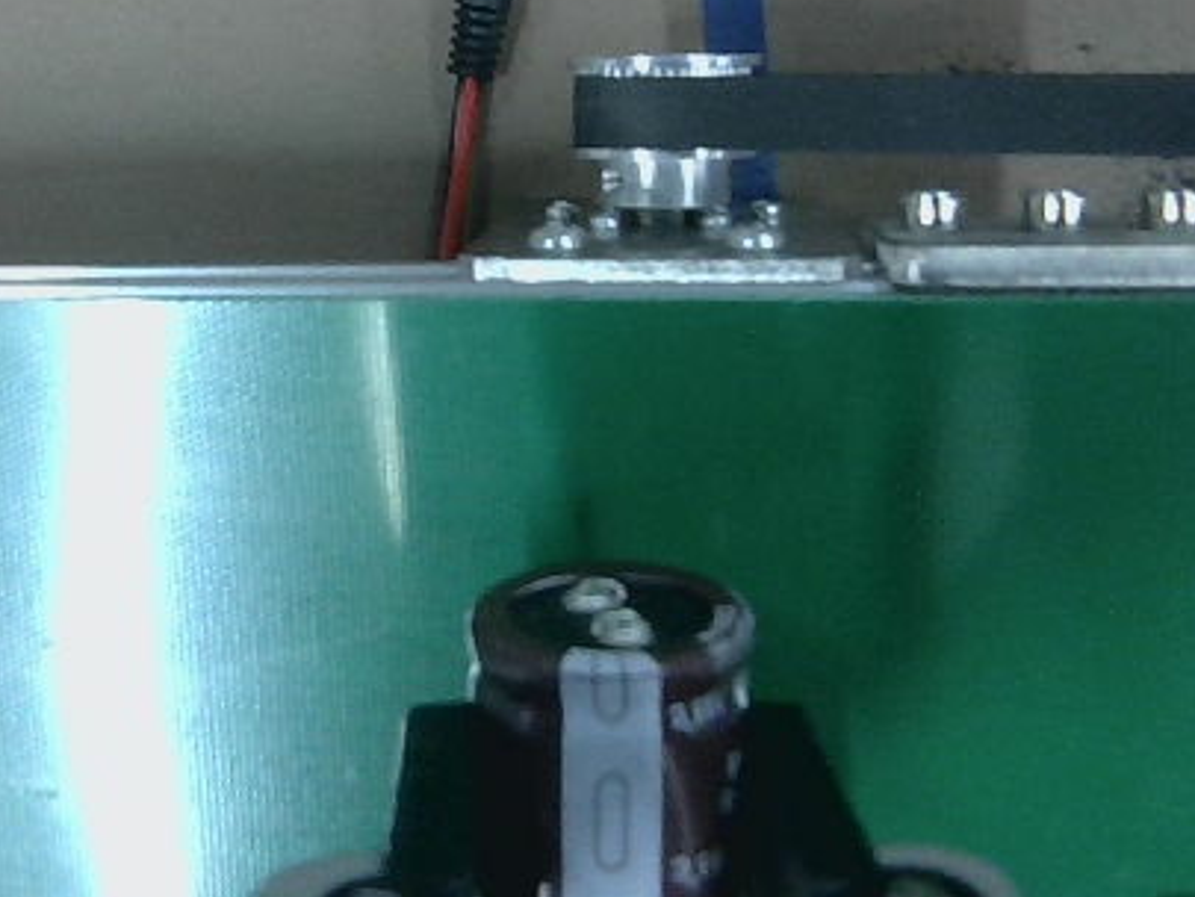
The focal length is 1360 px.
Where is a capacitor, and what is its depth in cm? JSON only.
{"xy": [609, 665], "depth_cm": 12.9}
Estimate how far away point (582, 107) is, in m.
0.19
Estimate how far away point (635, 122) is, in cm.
18.7
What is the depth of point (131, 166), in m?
0.24
